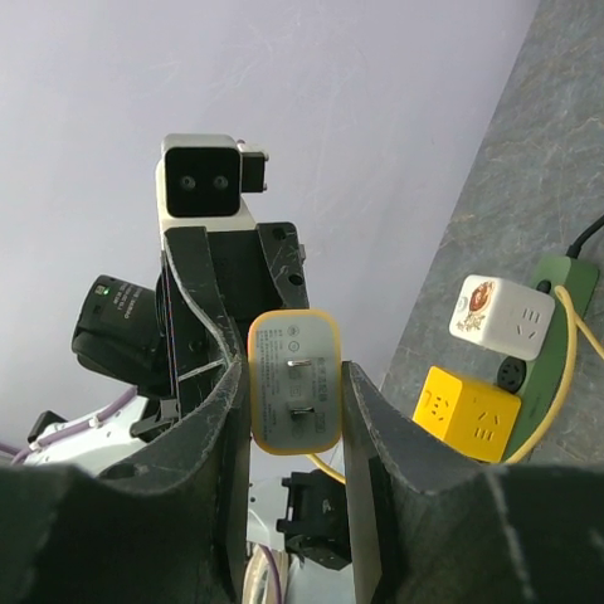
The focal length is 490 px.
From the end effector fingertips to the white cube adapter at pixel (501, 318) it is 28.8 centimeters.
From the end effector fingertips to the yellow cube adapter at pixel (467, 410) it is 28.9 centimeters.
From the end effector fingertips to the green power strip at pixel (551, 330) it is 32.9 centimeters.
